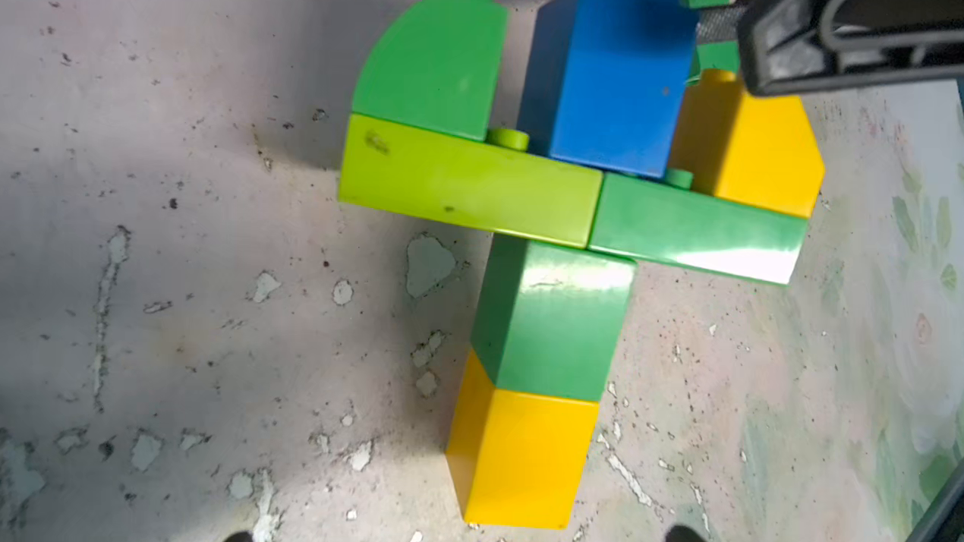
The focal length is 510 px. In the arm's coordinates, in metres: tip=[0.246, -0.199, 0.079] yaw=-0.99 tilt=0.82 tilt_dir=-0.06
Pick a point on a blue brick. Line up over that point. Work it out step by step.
Blue brick: at (611, 82)
Spot straight below the gripper: (337, 461)
Error right in the picture ≈ 0.038 m
Error up in the picture ≈ 0.090 m
Picture right, in the arm's axes = (cos(yaw), sin(yaw)) = (cos(-0.99), sin(-0.99)) = (0.549, -0.836)
Picture up, in the arm's axes = (-sin(yaw), cos(yaw)) = (0.836, 0.549)
Move = error right × picture right + error up × picture up = 0.038 × (0.549, -0.836) + 0.090 × (0.836, 0.549) = (0.096, 0.018) m
Goal = tip + move = (0.246, -0.199) + (0.096, 0.018) = (0.342, -0.181) m
Length of the move = √(0.096² + 0.018²) = 0.098 m
Lined up before moving (within 0.02 m)? 0.098 ≥ 0.02, so no
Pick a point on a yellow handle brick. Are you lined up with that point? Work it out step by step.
Yellow handle brick: at (524, 454)
Spot straight below the gripper: (337, 461)
Error right in the picture ≈ 0.039 m
Error up in the picture ≈ 0.004 m
Picture right, in the arm's axes = (cos(yaw), sin(yaw)) = (cos(-0.99), sin(-0.99)) = (0.549, -0.836)
Picture up, in the arm's axes = (-sin(yaw), cos(yaw)) = (0.836, 0.549)
Move = error right × picture right + error up × picture up = 0.039 × (0.549, -0.836) + 0.004 × (0.836, 0.549) = (0.025, -0.030) m
Goal = tip + move = (0.246, -0.199) + (0.025, -0.030) = (0.271, -0.229) m
Length of the move = √(0.025² + (-0.030)²) = 0.039 m
Lined up (within 0.02 m)? 0.039 ≥ 0.02, so no
